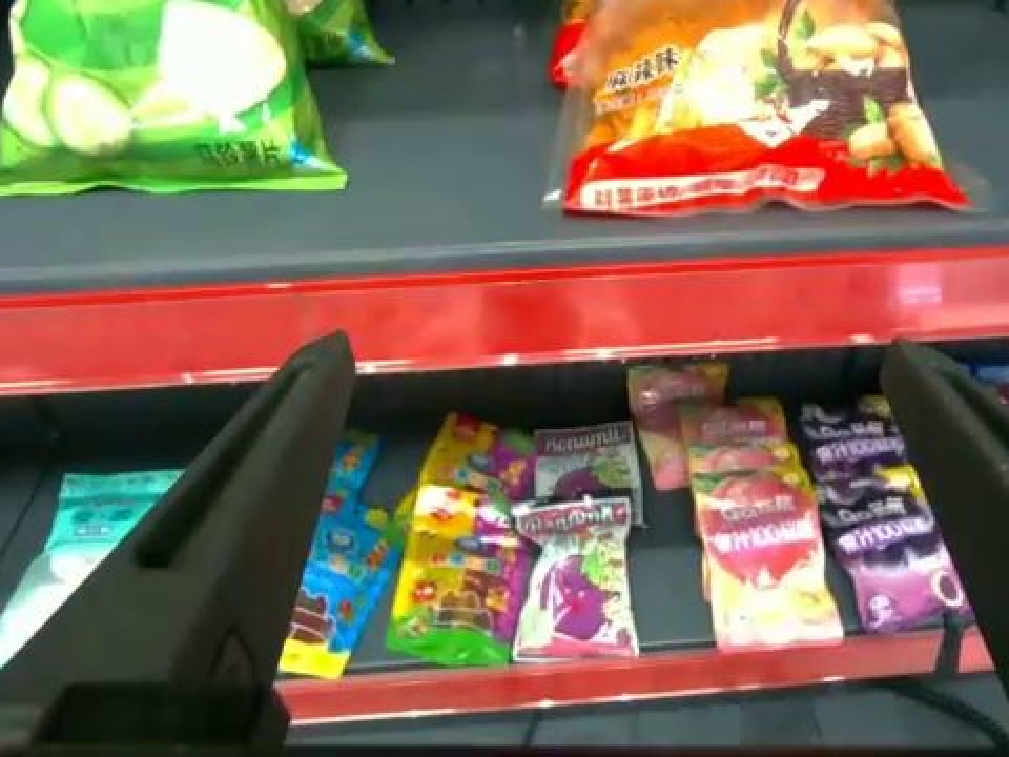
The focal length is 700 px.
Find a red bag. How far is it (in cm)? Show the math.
Location: (753, 106)
Endpoints: (564, 108), (921, 108)
Apparent size = 921 − 564 = 357 px
True size ≈ 15.6 cm
Distance = focal length × true size ÷ apparent size = 700 × 15.6 ÷ 357 = 30.6 cm
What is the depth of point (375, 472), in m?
0.703
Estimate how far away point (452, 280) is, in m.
0.279
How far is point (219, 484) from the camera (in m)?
0.089
